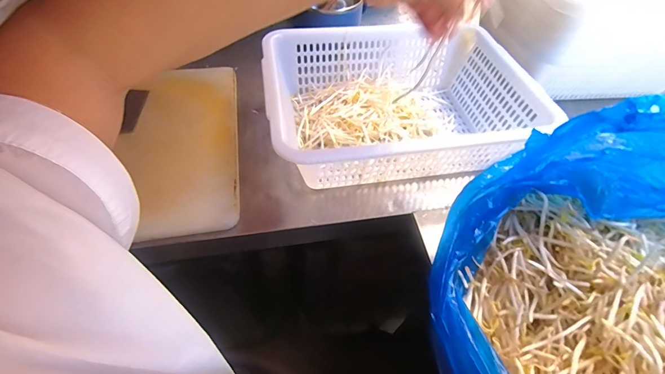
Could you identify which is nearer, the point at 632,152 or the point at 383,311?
the point at 632,152

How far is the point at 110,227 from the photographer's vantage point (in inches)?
8.23

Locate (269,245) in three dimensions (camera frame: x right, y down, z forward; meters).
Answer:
(-0.087, 0.081, 0.452)

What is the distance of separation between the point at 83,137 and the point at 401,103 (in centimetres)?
46.8

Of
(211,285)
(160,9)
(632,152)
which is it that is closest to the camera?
(160,9)

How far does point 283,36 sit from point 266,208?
28.1 centimetres

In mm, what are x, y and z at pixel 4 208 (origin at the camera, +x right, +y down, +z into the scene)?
(-144, 9, 143)

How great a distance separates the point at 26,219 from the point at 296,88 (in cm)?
48.0

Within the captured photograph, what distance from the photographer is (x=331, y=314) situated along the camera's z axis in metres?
0.689

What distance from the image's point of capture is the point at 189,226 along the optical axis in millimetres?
413

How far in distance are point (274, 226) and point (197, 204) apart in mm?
104

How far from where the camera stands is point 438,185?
50.0 centimetres

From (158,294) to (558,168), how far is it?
359mm

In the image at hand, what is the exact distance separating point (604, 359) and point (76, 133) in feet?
1.353

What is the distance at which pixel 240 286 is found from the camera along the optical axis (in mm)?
571

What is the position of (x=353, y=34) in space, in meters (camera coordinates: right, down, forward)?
(0.036, -0.258, 0.551)

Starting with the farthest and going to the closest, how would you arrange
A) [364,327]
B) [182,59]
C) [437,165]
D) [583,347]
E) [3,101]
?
[364,327] → [437,165] → [583,347] → [182,59] → [3,101]

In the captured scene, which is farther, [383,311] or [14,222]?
[383,311]

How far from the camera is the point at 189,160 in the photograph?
470 mm

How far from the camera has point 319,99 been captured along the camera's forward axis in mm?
573

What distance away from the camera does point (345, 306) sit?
69.2cm

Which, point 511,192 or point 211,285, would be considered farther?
point 211,285

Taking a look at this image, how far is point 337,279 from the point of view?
650 millimetres
